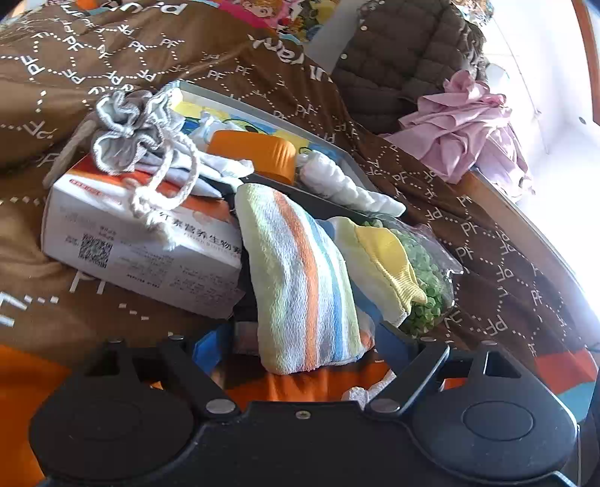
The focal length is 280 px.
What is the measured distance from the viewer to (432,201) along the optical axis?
1.602 feet

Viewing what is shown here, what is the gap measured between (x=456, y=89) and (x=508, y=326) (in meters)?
0.64

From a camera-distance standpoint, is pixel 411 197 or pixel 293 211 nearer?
pixel 293 211

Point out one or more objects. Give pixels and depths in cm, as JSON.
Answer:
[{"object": "orange lid", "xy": [255, 150], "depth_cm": 25.4}, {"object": "folded striped towel", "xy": [308, 285], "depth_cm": 15.6}, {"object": "metal tray", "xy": [349, 157], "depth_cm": 52.1}, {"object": "white box", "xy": [143, 247], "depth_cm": 12.6}, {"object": "grey drawstring pouch", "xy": [128, 124], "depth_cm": 10.6}, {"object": "white cloth", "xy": [345, 184], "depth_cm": 27.7}]

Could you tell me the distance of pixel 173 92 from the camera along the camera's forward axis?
0.34 m

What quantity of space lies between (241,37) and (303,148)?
1.172 feet

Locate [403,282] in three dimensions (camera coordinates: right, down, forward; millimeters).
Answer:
(85, 20, 228)

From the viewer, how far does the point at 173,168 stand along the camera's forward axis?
0.16m

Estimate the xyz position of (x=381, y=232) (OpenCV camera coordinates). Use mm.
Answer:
(73, -25, 254)

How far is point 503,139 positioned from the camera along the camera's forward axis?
59.4cm

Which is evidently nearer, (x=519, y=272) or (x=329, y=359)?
(x=329, y=359)

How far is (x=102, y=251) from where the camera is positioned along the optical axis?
119 millimetres

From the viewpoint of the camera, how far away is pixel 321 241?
0.18 metres

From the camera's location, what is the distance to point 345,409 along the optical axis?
0.197 ft

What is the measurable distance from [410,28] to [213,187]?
0.93 metres

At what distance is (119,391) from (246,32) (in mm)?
760

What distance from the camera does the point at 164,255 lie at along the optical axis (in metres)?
0.13

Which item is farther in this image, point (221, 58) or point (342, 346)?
point (221, 58)
